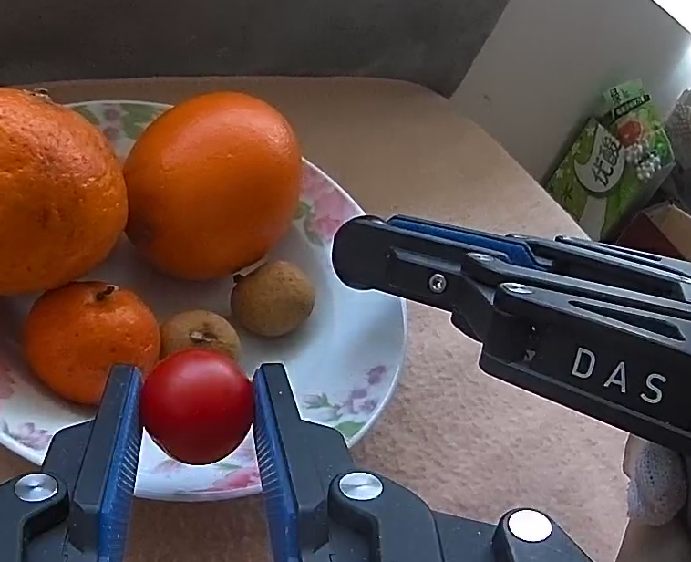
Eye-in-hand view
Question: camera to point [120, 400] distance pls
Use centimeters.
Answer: 9.9

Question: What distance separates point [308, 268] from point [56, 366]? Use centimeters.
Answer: 11.2

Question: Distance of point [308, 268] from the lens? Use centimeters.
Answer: 22.5

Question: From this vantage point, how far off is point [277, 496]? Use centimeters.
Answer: 8.5

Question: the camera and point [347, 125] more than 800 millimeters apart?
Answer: No

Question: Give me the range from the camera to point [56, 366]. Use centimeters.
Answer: 13.9

